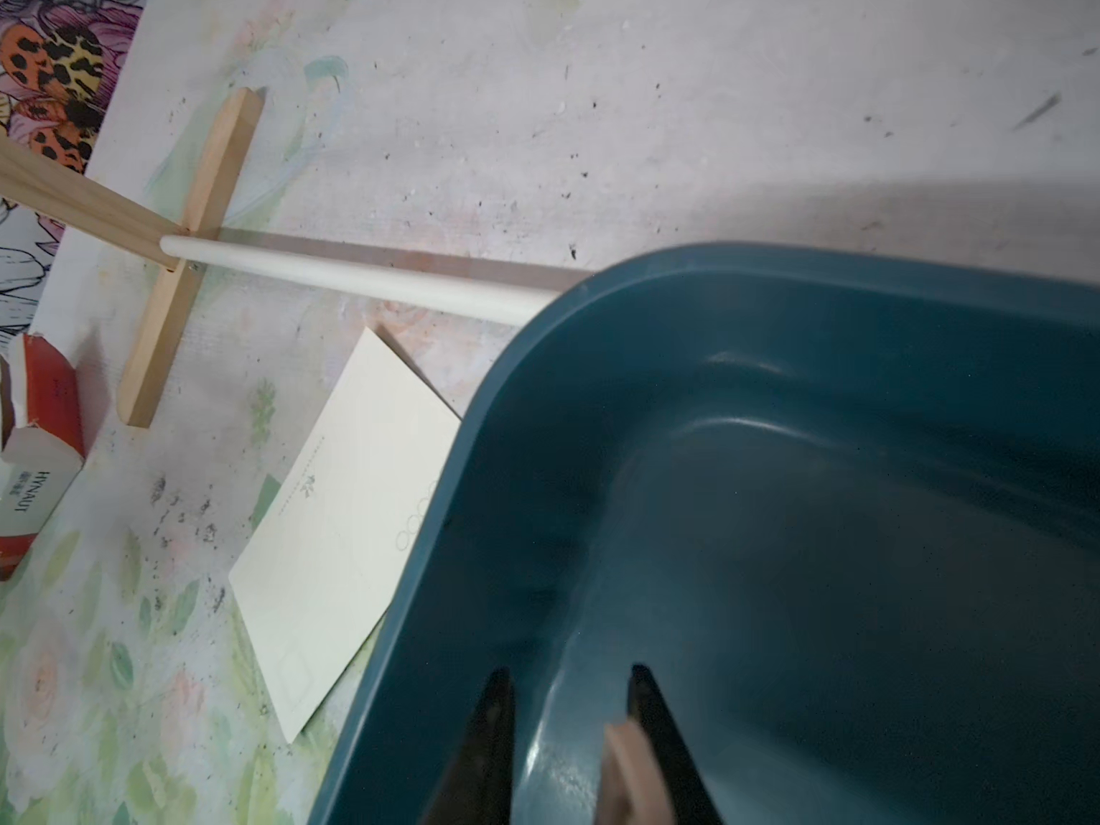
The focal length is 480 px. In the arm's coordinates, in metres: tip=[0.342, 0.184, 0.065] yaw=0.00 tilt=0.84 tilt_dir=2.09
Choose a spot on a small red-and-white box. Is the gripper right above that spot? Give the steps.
Small red-and-white box: pixel (6, 467)
Where the gripper would land: (657, 643)
Error right in the image ≈ -0.442 m
Error up in the image ≈ 0.069 m
Image right, in the arm's axes = (cos(yaw), sin(yaw)) = (cos(0.00), sin(0.00)) = (1.000, 0.000)
Image up, in the arm's axes = (-sin(yaw), cos(yaw)) = (0.000, 1.000)
Move = error right * image right + error up * image up = -0.442 * (1.000, 0.000) + 0.069 * (0.000, 1.000) = (-0.442, 0.069) m
Goal = tip + move = (0.342, 0.184) + (-0.442, 0.069) = (-0.100, 0.253) m
Length of the move = sqrt((-0.442)^2 + 0.069^2) = 0.447 m
Lined up (within 0.02 m)? 0.447 >= 0.02, so no
